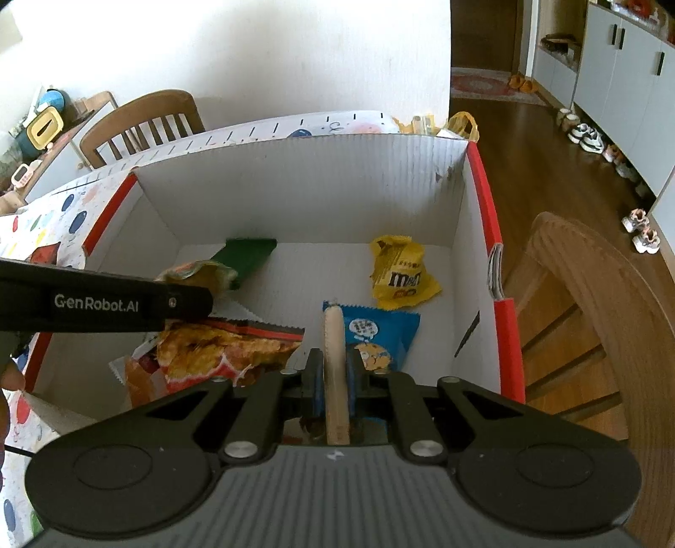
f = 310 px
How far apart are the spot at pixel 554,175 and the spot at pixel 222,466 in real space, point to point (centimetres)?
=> 183.1
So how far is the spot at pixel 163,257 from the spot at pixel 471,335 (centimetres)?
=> 27.7
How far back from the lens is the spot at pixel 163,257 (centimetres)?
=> 28.0
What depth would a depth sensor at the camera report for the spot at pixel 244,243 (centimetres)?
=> 28.5
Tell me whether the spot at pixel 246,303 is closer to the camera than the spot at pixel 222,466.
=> No
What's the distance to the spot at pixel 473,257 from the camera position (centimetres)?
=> 16.4
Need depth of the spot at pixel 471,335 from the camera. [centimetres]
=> 16.2
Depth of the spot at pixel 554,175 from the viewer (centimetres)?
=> 130.7
